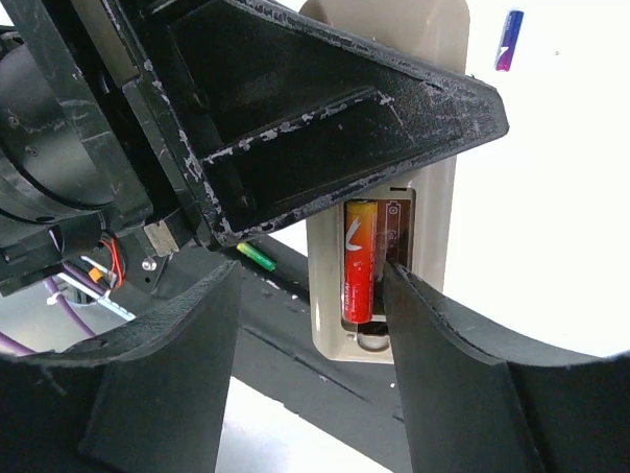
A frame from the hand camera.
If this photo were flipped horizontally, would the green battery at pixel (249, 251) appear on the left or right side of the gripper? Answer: right
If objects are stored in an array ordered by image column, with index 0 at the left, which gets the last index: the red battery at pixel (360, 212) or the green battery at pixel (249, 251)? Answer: the red battery
